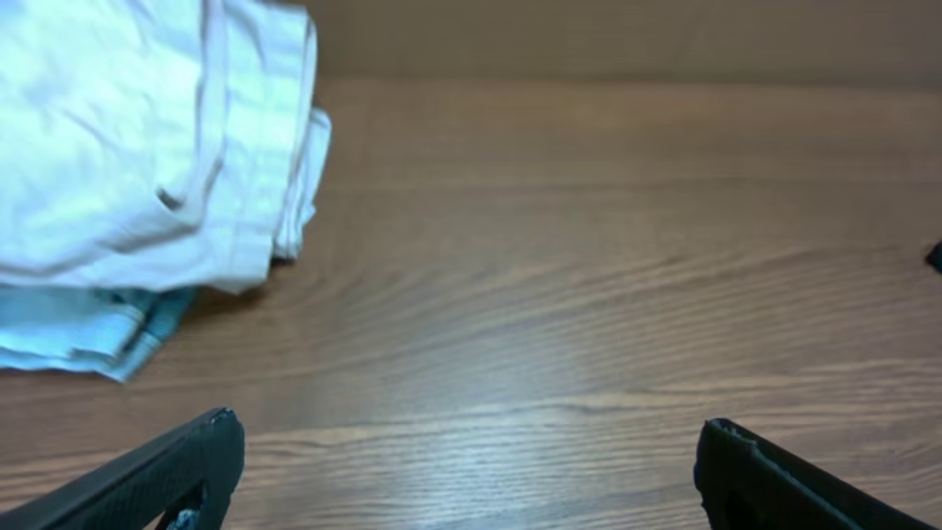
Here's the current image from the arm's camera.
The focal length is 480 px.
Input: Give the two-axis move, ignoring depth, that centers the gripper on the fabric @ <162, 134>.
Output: Left 217mm; up 9mm
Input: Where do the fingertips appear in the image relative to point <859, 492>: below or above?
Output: Above
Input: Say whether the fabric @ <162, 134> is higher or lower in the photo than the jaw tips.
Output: Higher
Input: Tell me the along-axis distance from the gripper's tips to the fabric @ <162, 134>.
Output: 267mm
